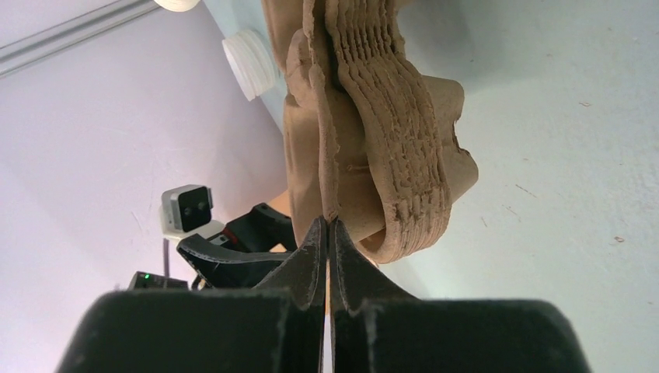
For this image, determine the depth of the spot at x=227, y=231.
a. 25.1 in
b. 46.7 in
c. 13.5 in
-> c.
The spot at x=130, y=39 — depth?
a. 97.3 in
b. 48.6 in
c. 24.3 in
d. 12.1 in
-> c.
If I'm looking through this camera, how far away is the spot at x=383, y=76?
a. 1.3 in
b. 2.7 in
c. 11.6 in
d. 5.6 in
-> d.
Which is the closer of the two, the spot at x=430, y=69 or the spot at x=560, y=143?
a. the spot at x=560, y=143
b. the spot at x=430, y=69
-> a.
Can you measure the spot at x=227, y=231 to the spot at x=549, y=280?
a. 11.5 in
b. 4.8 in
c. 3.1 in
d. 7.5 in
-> a.
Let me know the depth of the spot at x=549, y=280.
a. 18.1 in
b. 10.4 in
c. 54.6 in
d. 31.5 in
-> b.
